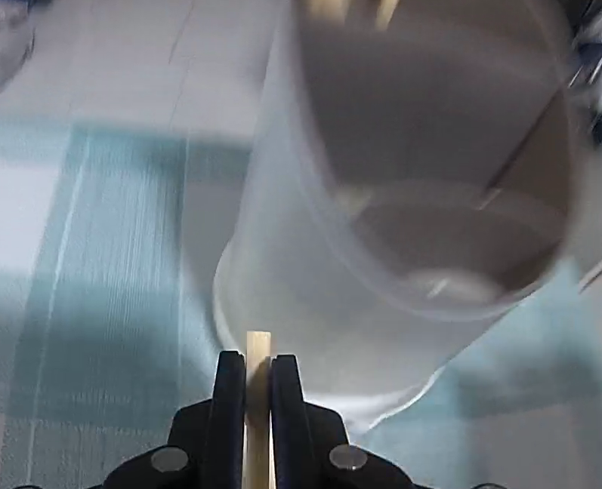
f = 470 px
distance from camera to the point at (251,296)	0.181m
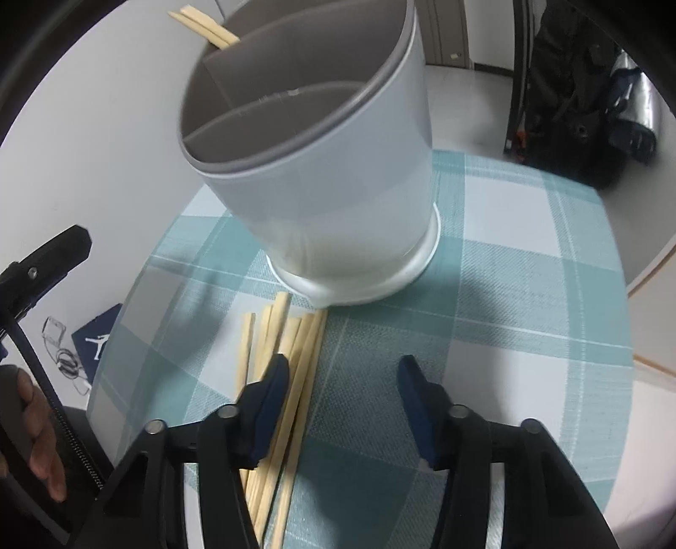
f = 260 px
distance from camera to the point at (426,280)	0.151m
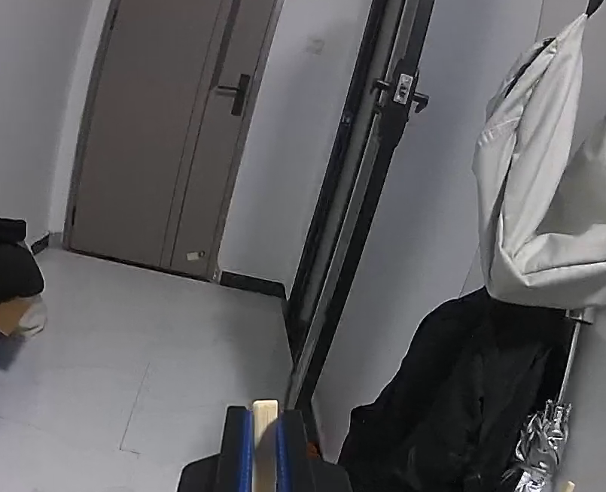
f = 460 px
distance from camera to the point at (174,112)	2.239m
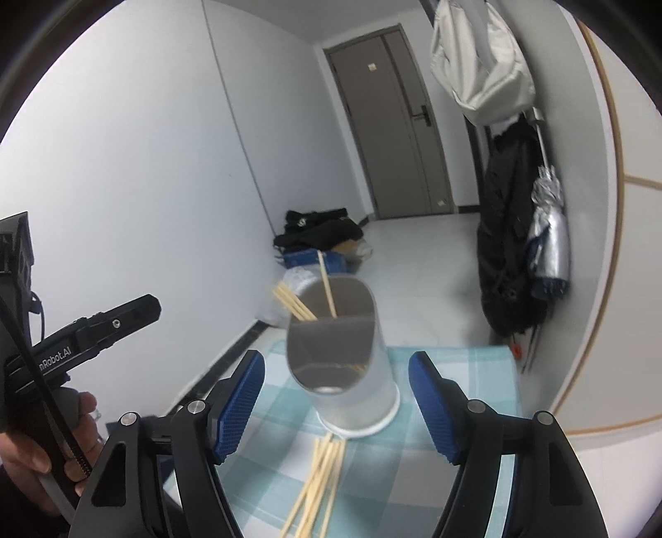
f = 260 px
distance from camera to the point at (482,327)	0.930m
